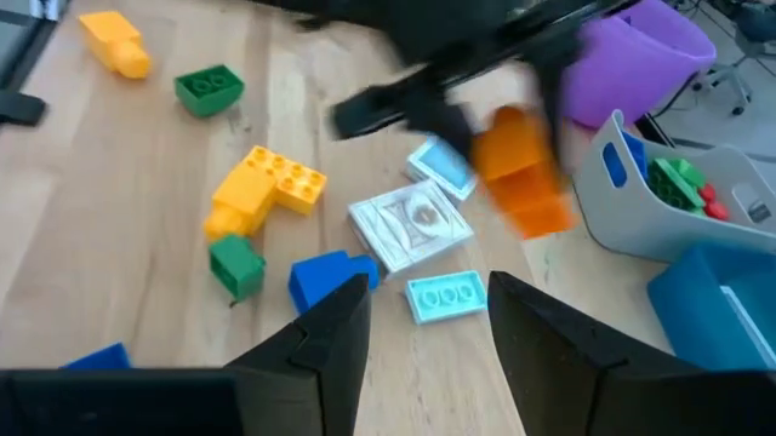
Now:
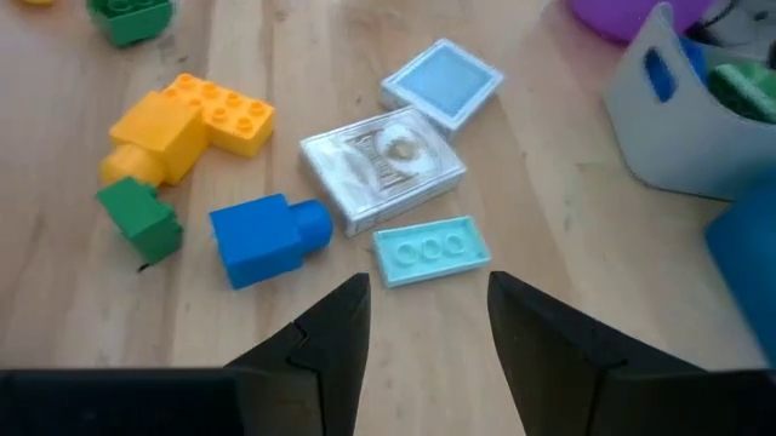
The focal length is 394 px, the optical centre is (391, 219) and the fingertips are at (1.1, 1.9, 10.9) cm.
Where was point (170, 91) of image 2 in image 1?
[249, 161]
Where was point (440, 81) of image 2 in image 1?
[451, 159]
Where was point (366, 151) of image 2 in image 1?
[399, 216]
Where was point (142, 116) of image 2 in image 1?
[234, 184]
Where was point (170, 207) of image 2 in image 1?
[261, 257]
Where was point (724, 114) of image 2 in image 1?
[658, 201]
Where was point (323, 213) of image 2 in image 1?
[373, 266]
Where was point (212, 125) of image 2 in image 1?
[283, 190]
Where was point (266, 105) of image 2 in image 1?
[321, 176]
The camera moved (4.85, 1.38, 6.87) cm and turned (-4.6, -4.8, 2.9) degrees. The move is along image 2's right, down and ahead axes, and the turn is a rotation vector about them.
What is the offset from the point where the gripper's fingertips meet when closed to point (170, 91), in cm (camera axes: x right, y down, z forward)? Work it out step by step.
In image 1: (249, 161)
Lens distortion: small
With the camera's turn undone = (249, 161) rotated by (4.6, 4.8, -2.9) degrees = (280, 137)
Parallax in x = 280 - 170 = 110 px
Pixels from centre = 280 - 391 = -111 px
Depth = (focal length * move right - pixels from centre * move ahead) / parallax = (394 * 4.85 - (-111) * 6.87) / 110 = (1910.9 - (-762.57)) / 110 = 2673.47 / 110 = 24.3 cm
Right of the camera ≈ -13.8 cm
Down from the camera ≈ -8.0 cm
Offset = (right, down, depth) - fingertips = (-13.8, -8.0, 24.3) - (1.1, 1.9, 10.9) = (-14.9, -9.9, 13.4) cm
Between the fingers? no
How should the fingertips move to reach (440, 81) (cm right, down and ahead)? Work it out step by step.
In image 1: (451, 159)
Lens distortion: small
With the camera's turn undone = (451, 159) rotated by (4.6, 4.8, -2.9) degrees = (482, 121)
Parallax in x = 482 - 440 = 42 px
Pixels from centre = 482 - 391 = 91 px
Depth = (focal length * move right - pixels from centre * move ahead) / parallax = (394 * 4.85 - 91 * 6.87) / 42 = (1910.9 - 625.17) / 42 = 1285.73 / 42 = 30.6 cm
Right of the camera = (x - centre x) * depth / focal length = (440 - 391) * 30.6 / 394 = 3.8 cm
Down from the camera = (y - centre y) * depth / focal length = (81 - 219) * 30.6 / 394 = -10.7 cm
Offset = (right, down, depth) - fingertips = (3.8, -10.7, 30.6) - (1.1, 1.9, 10.9) = (2.7, -12.6, 19.7) cm
Between the fingers? no
